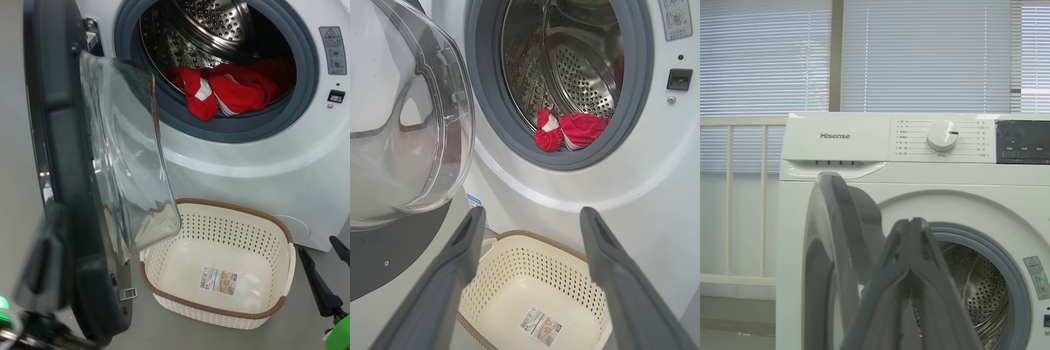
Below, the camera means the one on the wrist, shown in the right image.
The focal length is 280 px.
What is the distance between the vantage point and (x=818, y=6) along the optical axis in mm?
1386

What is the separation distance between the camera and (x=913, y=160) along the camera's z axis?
1.578 ft

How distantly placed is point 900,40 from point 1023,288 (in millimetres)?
1205

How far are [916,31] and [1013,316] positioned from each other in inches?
49.21

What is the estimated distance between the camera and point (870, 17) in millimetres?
1334

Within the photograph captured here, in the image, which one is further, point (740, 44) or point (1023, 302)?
point (740, 44)

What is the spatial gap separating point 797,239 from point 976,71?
43.69 inches

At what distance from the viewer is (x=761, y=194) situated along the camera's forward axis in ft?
4.25

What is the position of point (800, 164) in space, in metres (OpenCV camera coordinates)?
(-0.132, -0.018, 0.526)

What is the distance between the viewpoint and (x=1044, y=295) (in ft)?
1.42

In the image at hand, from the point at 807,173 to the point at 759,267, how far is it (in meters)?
0.95

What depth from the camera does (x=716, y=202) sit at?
1341 mm

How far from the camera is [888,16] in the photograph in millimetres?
1315

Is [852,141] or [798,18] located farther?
[798,18]

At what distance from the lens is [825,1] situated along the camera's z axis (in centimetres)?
137.9

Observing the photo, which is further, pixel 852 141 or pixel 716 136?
pixel 716 136

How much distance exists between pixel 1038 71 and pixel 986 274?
3.601 ft

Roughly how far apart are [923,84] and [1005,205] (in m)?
0.96

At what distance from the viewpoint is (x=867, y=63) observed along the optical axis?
1334 mm

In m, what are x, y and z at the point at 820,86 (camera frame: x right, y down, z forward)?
(-0.258, -0.420, 1.378)

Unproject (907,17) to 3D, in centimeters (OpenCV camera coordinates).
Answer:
(15.4, -74.7, 129.5)
